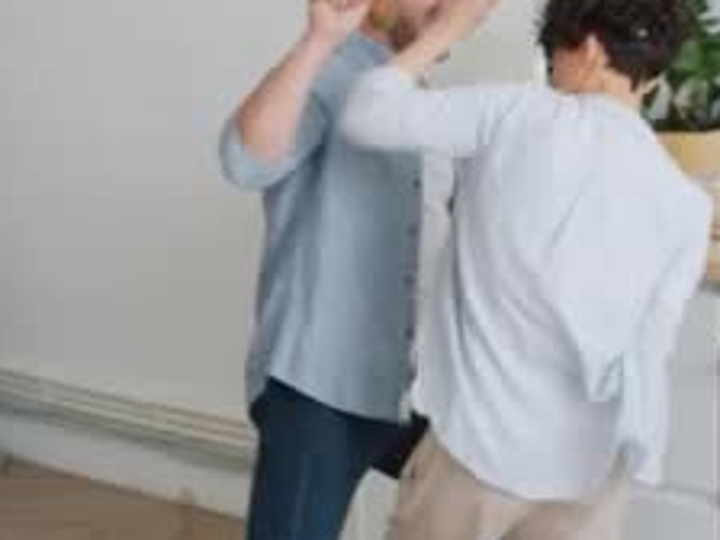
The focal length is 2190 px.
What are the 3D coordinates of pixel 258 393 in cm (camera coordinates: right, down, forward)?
(-14, 17, 297)

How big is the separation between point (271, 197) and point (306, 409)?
11.4 inches

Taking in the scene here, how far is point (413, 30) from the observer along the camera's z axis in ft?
9.54

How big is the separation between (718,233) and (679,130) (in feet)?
0.75

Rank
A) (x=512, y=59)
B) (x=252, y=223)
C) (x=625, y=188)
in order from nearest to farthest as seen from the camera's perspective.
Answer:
(x=625, y=188)
(x=512, y=59)
(x=252, y=223)

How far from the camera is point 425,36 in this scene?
275cm

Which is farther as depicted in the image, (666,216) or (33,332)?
(33,332)

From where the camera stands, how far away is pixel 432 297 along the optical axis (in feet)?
9.17

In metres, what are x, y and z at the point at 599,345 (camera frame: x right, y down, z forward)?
(0.29, 0.09, 2.63)

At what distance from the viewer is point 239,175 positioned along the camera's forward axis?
280 cm

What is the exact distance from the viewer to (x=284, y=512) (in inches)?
116

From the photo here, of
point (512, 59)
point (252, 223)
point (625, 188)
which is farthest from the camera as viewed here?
point (252, 223)

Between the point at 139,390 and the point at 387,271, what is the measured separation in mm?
2669

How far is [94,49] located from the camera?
551 cm

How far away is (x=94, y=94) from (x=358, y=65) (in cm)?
272

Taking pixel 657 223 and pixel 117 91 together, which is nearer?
pixel 657 223

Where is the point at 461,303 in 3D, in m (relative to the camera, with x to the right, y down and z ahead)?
(0.13, 0.04, 2.72)

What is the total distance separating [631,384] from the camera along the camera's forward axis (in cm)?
265

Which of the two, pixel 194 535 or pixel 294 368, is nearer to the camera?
pixel 294 368

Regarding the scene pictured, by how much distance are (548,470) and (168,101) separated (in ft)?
9.09

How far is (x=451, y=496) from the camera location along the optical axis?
2747mm

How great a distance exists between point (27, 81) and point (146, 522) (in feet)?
4.24

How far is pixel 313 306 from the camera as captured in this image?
9.50 ft
